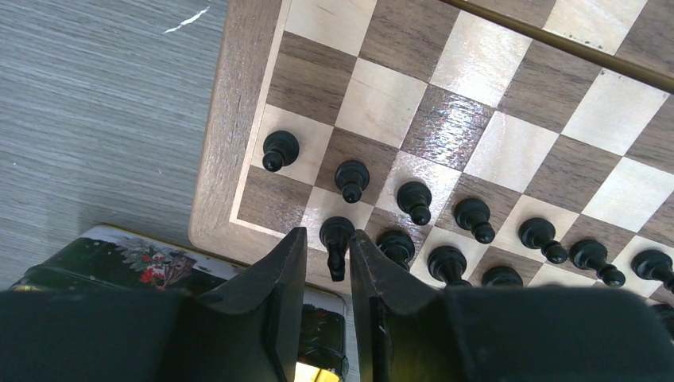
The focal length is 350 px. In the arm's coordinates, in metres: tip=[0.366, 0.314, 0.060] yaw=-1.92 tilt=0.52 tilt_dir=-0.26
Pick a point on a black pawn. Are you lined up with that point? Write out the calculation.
Black pawn: at (588, 252)
Where the gripper would land: (328, 220)
Offset right in the image: about 0.123 m
Offset up in the image: about -0.013 m
Image right, in the arm's axes = (cos(yaw), sin(yaw)) = (cos(-1.92), sin(-1.92)) = (-0.342, -0.940)
Image up, in the arm's axes = (-sin(yaw), cos(yaw)) = (0.940, -0.342)
Move = offset right * image right + offset up * image up = 0.123 * (-0.342, -0.940) + (-0.013) * (0.940, -0.342) = (-0.054, -0.111) m
Goal = tip + move = (0.366, 0.314) + (-0.054, -0.111) = (0.312, 0.203) m
Distance to move = sqrt((-0.054)^2 + (-0.111)^2) = 0.123 m
Lined up (within 0.02 m)? 0.123 >= 0.02, so no
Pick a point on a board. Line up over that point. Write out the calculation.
Board: at (410, 89)
Where the gripper would land: (328, 220)
Offset right in the image: about 0.033 m
Offset up in the image: about 0.060 m
Image right, in the arm's axes = (cos(yaw), sin(yaw)) = (cos(-1.92), sin(-1.92)) = (-0.342, -0.940)
Image up, in the arm's axes = (-sin(yaw), cos(yaw)) = (0.940, -0.342)
Move = offset right * image right + offset up * image up = 0.033 * (-0.342, -0.940) + 0.060 * (0.940, -0.342) = (0.045, -0.052) m
Goal = tip + move = (0.366, 0.314) + (0.045, -0.052) = (0.411, 0.262) m
Distance to move = sqrt(0.045^2 + (-0.052)^2) = 0.069 m
Lined up before the move (within 0.02 m)? 0.069 >= 0.02, so no
